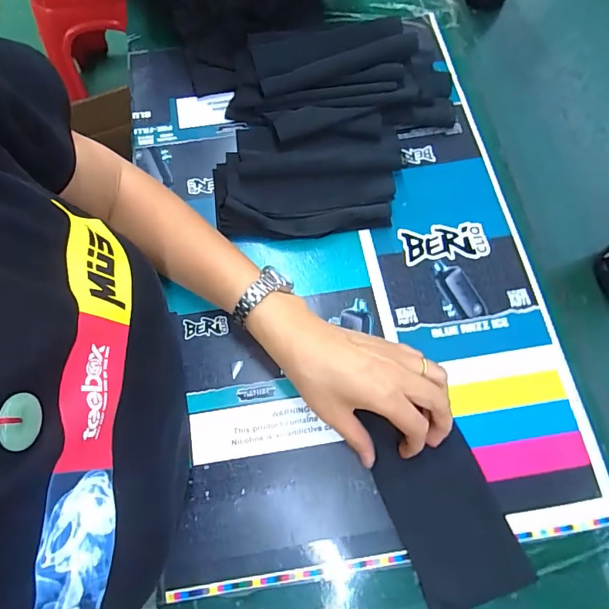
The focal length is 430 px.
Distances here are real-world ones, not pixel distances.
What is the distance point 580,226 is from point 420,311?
201 mm

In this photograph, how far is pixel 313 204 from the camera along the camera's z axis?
42.5 cm

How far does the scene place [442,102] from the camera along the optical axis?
18.60 inches

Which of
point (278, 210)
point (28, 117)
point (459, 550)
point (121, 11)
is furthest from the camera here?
point (121, 11)

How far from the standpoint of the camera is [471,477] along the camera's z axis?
0.384 m

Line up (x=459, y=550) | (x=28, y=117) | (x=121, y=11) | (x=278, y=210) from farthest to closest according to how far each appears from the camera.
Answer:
(x=121, y=11) → (x=278, y=210) → (x=459, y=550) → (x=28, y=117)

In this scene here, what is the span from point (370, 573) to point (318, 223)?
303 mm

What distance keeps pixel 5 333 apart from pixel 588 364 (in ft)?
1.549

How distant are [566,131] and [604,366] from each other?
0.257 metres

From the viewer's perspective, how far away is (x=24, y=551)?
0.164 metres

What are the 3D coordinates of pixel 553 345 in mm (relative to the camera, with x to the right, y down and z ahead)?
(225, 36, 418)

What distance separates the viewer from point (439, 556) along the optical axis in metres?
0.368

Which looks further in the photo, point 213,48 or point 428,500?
point 213,48

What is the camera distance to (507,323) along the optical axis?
16.57 inches

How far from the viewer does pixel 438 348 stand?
0.413m

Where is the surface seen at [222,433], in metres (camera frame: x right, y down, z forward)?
(-0.073, 0.111, 0.377)

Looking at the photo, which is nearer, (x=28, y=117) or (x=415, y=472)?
(x=28, y=117)

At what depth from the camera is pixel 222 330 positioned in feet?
1.329

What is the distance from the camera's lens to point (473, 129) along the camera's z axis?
0.481 metres

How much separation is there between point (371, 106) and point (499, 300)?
0.761 feet

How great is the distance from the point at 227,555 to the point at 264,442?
0.293ft

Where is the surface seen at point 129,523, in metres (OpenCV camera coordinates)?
(-0.089, 0.110, 0.219)

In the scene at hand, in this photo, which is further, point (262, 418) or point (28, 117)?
point (262, 418)
